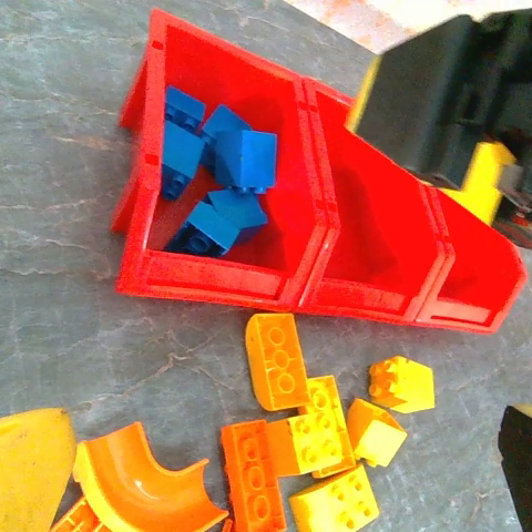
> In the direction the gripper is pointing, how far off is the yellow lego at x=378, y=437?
In the pointing direction, the distance still to close between the jaws and the yellow lego at x=378, y=437 is 0.154 m.
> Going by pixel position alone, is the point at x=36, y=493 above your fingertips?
No.
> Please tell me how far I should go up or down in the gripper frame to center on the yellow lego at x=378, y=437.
The end-effector-frame vertical offset from the gripper line to the yellow lego at x=378, y=437 comes out to 0.168 m down.
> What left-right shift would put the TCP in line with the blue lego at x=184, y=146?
To line the gripper up with the blue lego at x=184, y=146, it needs to move 0.070 m to the left.
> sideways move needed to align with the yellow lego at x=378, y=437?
The side offset from the fingertips to the yellow lego at x=378, y=437 works out to 0.067 m to the right.
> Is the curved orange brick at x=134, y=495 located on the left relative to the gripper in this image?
yes
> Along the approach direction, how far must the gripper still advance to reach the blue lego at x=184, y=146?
Along the gripper's pointing direction, the blue lego at x=184, y=146 lies ahead of the fingertips by 0.240 m.
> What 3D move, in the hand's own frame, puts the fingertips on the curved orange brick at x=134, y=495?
Measured from the fingertips in the gripper's own frame, the curved orange brick at x=134, y=495 lies 0.074 m to the left, 0.125 m down and 0.074 m forward.
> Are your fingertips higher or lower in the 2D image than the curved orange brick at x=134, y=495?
The fingertips are higher in the 2D image.
